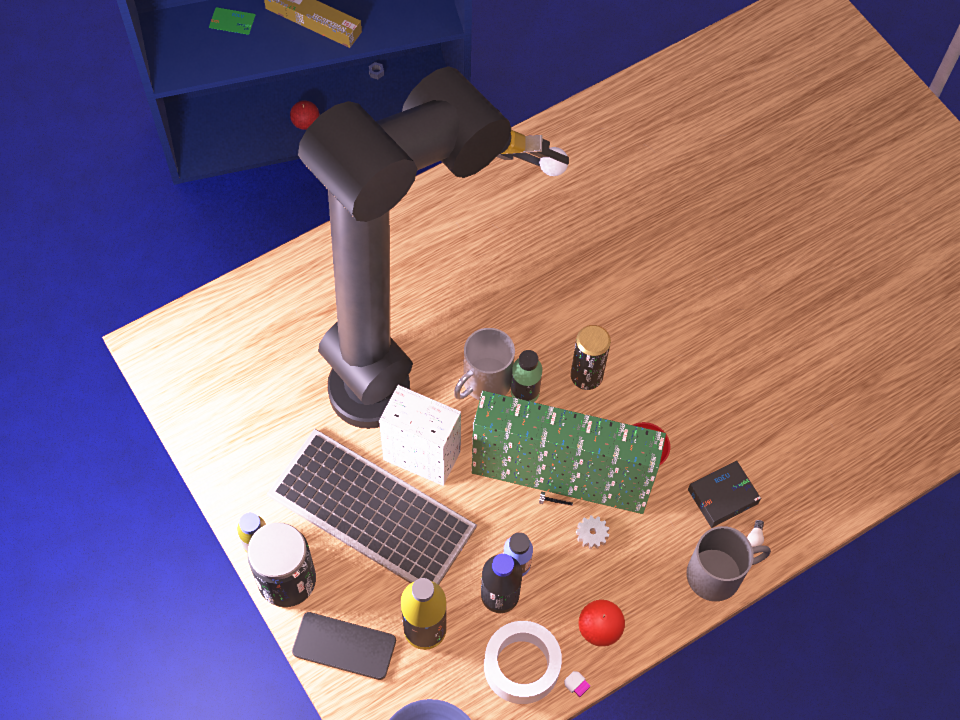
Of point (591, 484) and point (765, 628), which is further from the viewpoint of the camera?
point (765, 628)

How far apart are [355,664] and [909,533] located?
1.31 meters

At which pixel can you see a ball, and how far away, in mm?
(553, 164), 2177 mm

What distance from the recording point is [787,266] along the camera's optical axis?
2.49 metres

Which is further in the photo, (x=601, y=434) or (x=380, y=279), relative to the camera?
(x=601, y=434)

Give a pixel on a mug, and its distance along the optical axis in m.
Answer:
[487, 358], 2.399 m

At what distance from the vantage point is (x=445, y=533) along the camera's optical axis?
2.25m

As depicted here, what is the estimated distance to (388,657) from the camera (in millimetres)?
2177

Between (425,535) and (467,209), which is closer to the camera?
(425,535)

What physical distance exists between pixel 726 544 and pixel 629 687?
687mm

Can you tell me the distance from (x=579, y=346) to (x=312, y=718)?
98.2cm

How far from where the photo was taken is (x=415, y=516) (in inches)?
89.16

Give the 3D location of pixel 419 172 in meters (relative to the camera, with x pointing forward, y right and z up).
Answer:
(3.317, -0.135, 0.420)

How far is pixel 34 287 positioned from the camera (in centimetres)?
317.3

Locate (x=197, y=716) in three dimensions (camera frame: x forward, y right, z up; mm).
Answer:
(2780, -530, -669)

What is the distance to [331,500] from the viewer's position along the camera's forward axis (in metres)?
2.27

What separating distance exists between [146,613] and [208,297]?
754 mm

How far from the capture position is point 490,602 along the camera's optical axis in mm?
2182

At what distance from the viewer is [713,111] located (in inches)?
103.30
